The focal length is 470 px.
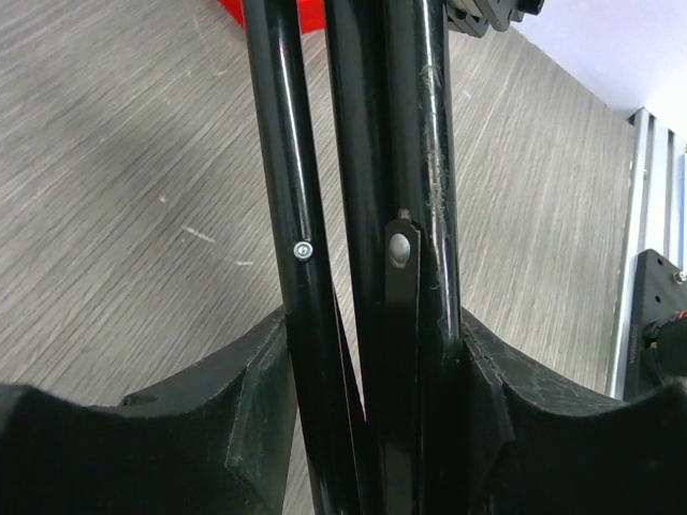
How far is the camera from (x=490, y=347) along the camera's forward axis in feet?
0.332

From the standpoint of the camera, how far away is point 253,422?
3.52 inches

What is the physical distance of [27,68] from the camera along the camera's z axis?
23.8cm

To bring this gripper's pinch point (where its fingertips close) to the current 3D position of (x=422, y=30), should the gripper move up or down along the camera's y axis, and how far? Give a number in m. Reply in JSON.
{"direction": "up", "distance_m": 0.068}

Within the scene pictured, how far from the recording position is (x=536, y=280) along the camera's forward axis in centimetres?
31.3

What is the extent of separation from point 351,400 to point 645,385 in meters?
0.273

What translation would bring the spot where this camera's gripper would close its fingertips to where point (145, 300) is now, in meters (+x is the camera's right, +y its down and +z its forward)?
(-0.097, 0.001, 0.064)

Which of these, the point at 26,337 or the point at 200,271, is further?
the point at 200,271

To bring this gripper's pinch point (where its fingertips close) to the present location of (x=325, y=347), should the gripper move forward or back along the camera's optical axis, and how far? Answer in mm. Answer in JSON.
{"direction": "back", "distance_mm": 32}

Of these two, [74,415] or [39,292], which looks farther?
[39,292]

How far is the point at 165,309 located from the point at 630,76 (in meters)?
0.508

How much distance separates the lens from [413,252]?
0.104 m

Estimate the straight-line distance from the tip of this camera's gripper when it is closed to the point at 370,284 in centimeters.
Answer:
3.9

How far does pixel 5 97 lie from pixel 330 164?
0.528ft

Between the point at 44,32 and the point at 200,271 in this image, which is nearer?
the point at 200,271

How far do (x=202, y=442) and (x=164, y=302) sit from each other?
16.3 cm

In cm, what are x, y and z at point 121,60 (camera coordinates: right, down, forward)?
(-12.0, -10.7, 26.1)

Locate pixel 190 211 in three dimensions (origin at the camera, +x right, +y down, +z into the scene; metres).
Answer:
(-0.076, -0.023, 0.239)

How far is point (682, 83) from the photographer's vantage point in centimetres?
45.2

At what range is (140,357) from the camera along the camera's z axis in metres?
0.203

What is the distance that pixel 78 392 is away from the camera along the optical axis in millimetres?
190

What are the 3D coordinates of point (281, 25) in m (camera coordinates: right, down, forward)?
(-0.014, -0.055, 0.112)

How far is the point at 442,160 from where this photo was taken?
103 millimetres

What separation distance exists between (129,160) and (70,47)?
7.3 cm

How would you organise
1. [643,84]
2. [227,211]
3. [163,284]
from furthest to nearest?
[643,84]
[227,211]
[163,284]

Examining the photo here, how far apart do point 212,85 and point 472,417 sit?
0.814 feet

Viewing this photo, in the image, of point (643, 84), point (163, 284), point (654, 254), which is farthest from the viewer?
point (643, 84)
